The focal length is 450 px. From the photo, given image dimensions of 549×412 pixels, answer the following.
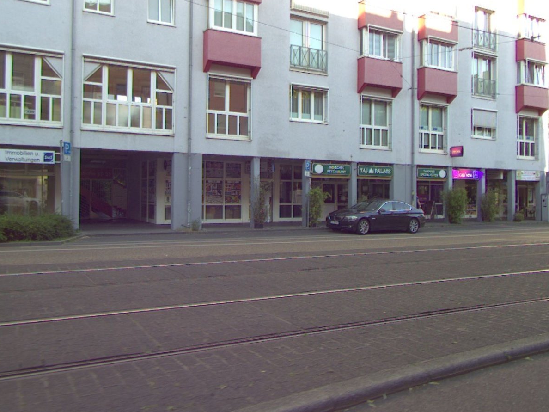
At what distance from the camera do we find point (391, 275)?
8038 mm

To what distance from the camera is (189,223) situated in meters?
18.4

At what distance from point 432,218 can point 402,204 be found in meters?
6.32

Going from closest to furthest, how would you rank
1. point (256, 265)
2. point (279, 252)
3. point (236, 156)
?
point (256, 265) → point (279, 252) → point (236, 156)

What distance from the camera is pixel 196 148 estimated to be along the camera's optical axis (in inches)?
732

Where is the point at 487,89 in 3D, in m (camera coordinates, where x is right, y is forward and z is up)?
(12.68, 29.19, 6.81)

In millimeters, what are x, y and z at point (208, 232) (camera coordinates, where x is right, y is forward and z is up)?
(-2699, 18377, -1025)

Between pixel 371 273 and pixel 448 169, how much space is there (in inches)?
820

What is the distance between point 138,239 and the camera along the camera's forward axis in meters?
15.4

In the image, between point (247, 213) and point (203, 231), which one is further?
point (247, 213)

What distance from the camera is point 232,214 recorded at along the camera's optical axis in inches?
913

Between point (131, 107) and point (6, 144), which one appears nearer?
point (6, 144)

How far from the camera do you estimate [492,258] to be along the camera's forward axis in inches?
415

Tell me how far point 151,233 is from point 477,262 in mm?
11362

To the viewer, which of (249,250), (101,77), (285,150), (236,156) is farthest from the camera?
(236,156)

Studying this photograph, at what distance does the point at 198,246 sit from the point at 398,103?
52.2ft

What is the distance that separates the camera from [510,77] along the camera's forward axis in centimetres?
3005

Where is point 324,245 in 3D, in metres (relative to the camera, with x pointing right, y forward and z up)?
(1.37, 13.28, -1.08)

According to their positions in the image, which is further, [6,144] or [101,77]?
[101,77]

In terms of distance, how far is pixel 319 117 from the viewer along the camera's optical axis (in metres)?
22.3

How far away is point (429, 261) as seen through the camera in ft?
32.1

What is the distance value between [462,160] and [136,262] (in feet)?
76.8

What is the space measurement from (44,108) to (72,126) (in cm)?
112
